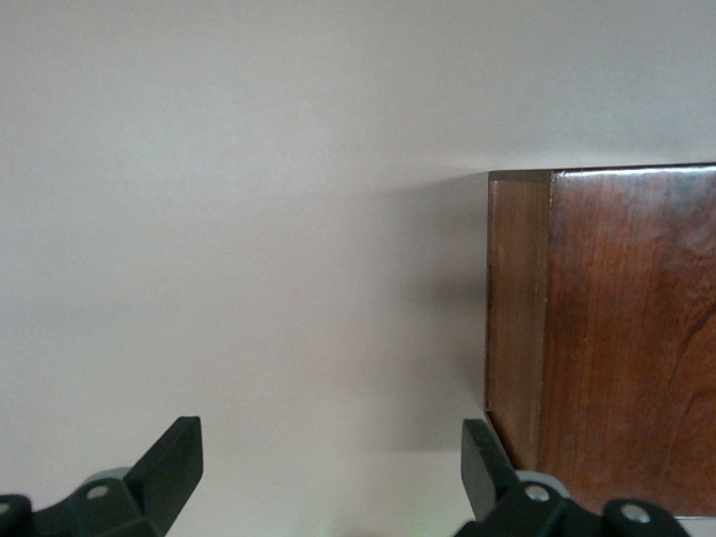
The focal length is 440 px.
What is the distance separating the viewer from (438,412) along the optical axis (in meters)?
0.646

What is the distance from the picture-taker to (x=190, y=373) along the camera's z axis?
0.647m

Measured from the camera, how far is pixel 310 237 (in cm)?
60.1

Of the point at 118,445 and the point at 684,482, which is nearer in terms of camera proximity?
the point at 684,482

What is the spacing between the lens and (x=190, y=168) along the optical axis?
58.8 centimetres

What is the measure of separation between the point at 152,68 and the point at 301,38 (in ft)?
0.643

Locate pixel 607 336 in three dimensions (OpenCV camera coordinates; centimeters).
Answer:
(22.5, 6.2, 39.5)

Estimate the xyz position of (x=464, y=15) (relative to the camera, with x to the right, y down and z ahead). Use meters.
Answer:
(0.130, -0.309, 0.540)

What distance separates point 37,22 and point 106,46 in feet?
0.292

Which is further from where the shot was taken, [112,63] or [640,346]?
[112,63]

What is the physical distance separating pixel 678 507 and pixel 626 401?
0.428 feet

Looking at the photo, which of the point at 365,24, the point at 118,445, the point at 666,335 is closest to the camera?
the point at 666,335

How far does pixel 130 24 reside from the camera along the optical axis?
1.823 ft

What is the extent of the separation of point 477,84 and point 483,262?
0.748 ft

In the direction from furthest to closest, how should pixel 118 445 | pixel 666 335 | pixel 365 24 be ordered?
pixel 118 445 > pixel 365 24 > pixel 666 335

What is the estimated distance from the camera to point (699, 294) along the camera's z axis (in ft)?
1.259

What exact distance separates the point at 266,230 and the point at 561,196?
375 mm

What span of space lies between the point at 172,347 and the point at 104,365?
11.1 cm

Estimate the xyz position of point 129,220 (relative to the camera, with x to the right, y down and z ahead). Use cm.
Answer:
(-31.4, -6.6, 60.5)

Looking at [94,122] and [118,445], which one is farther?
[118,445]

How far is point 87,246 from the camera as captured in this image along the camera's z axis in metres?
0.615

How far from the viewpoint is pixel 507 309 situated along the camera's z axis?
0.508m

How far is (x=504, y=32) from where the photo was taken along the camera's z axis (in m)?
0.542
